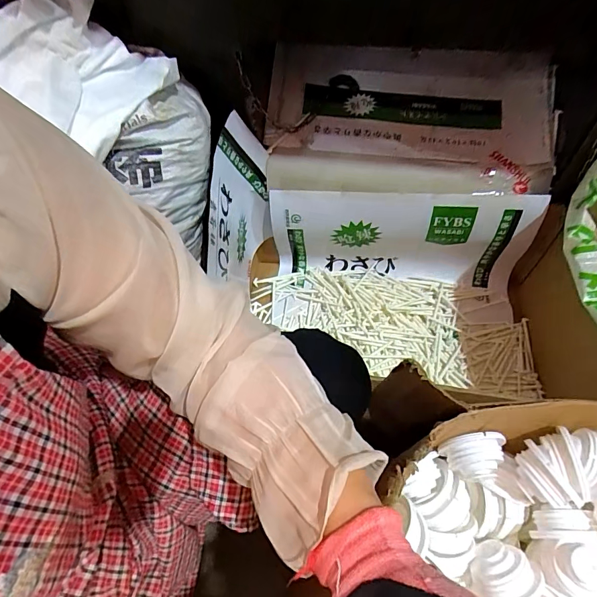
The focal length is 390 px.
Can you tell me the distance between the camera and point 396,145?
79.5 cm

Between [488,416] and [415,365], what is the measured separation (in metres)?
0.093

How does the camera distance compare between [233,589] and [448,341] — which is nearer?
[233,589]

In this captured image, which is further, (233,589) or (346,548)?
(233,589)

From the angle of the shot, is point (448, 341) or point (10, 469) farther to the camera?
point (448, 341)

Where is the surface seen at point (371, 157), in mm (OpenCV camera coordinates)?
(146, -284, 777)

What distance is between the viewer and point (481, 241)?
2.850ft

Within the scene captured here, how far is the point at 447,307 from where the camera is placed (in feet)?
3.027

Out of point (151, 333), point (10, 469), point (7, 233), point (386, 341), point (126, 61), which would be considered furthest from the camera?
point (386, 341)

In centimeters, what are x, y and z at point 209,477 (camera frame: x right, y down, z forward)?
(-8.4, 17.0, 36.5)

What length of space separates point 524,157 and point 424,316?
0.393m

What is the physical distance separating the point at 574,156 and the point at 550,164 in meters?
0.040

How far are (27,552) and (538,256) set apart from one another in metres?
1.023

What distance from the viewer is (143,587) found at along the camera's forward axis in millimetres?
401

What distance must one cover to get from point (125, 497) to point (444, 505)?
0.339 metres

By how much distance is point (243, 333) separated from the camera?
0.316 m

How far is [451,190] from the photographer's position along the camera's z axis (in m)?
0.788

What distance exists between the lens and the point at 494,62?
81.1cm

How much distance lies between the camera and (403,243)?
0.899 meters

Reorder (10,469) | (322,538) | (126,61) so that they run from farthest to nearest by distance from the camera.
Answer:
(126,61) → (322,538) → (10,469)

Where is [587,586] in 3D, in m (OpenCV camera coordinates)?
(0.273, 0.272, 0.365)

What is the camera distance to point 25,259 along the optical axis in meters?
0.183

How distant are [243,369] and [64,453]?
124mm
